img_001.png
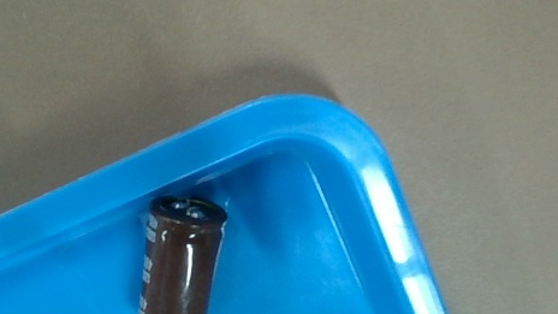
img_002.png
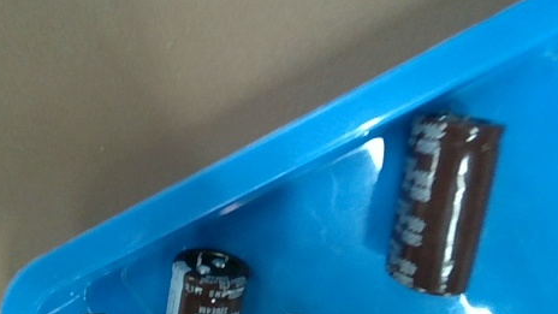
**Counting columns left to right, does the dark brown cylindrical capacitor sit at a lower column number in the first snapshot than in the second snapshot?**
yes

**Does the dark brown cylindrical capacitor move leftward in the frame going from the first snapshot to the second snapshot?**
no

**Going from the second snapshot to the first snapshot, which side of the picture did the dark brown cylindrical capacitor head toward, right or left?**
left

